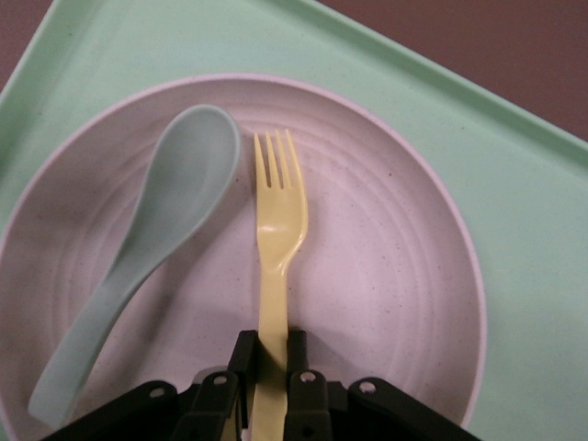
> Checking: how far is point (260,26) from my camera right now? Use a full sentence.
Relative to the camera, point (260,26) sits at a depth of 17 centimeters.
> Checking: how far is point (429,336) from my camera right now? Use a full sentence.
Relative to the camera, point (429,336) sits at a depth of 15 centimeters.
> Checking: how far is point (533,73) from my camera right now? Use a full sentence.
Relative to the camera, point (533,73) sits at a depth of 17 centimeters.
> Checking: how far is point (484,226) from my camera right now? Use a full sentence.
Relative to the camera, point (484,226) sits at a depth of 16 centimeters.
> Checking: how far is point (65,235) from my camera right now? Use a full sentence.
Relative to the camera, point (65,235) sits at a depth of 16 centimeters.
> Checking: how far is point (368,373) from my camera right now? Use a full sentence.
Relative to the camera, point (368,373) sits at a depth of 16 centimeters.
